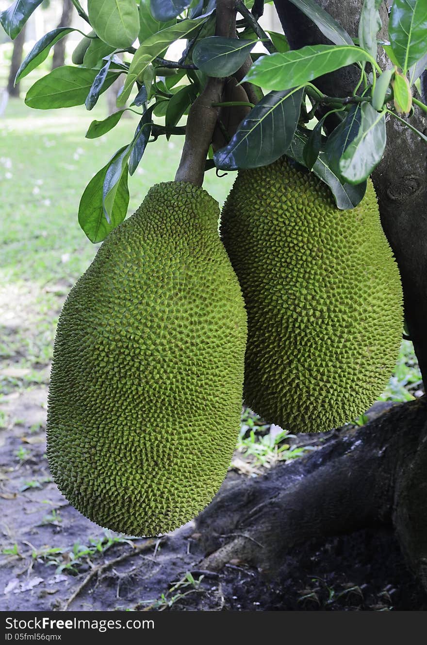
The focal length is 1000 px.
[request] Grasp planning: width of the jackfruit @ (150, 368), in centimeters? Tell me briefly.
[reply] About 22.5 cm, judging by the image.
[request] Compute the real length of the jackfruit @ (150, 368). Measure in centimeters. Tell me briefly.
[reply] About 42.4 cm.
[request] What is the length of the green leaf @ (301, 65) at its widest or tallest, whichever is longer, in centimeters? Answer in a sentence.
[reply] I'd guess 13.3 cm.
